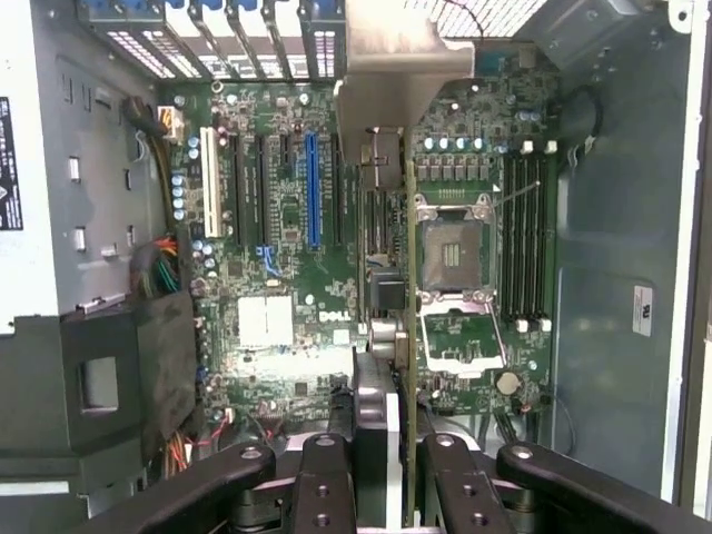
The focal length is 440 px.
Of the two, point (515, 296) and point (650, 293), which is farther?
point (515, 296)

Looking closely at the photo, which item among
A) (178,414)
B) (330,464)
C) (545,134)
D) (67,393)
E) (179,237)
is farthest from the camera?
(545,134)

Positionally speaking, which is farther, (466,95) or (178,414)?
(466,95)

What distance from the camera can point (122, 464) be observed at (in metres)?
0.25

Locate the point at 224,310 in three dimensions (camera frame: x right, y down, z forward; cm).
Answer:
(-11.0, 3.3, 36.7)

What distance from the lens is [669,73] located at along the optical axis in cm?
23.4

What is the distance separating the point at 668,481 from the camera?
0.795 feet

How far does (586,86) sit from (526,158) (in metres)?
0.07

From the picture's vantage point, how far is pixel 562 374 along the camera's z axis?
370 mm

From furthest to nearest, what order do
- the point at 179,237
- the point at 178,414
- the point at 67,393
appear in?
1. the point at 179,237
2. the point at 178,414
3. the point at 67,393

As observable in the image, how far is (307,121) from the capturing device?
1.165 feet

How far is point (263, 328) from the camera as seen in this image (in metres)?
0.36

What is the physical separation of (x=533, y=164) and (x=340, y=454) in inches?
13.04

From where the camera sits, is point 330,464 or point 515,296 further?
point 515,296

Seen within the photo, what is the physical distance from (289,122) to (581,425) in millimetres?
333

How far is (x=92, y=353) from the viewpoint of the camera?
0.762ft

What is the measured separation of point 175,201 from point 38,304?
15.1cm

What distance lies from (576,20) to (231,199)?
0.27m

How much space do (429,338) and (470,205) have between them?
0.12 metres

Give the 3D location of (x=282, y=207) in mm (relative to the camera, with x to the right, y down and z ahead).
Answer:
(-60, -53, 361)

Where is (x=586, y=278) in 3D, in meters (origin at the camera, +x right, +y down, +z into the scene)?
(0.177, 0.005, 0.332)

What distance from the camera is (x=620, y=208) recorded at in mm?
287

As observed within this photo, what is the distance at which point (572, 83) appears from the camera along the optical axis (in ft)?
1.11
